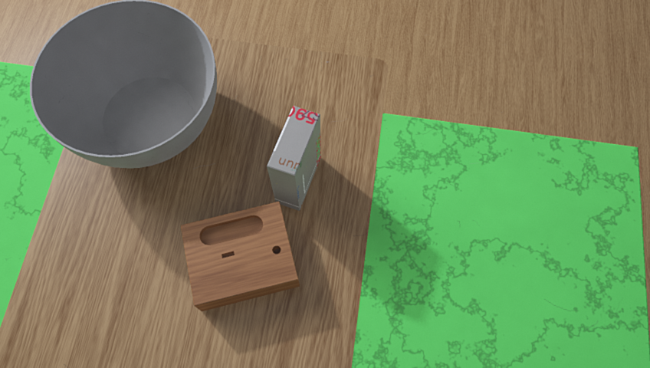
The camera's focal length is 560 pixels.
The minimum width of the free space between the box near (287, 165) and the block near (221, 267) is 0.7 centimetres.
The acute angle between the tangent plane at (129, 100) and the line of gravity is 90 deg.
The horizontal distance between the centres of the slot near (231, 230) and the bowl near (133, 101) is 16.8 centimetres.
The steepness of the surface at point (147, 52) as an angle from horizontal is 58 deg.
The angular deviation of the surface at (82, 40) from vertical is 13 deg.
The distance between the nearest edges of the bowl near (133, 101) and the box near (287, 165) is 7.7 centimetres.
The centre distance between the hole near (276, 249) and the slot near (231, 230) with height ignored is 4.7 centimetres.
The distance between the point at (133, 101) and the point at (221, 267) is 22.2 centimetres.
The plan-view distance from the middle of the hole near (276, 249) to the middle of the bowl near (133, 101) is 21.0 centimetres.
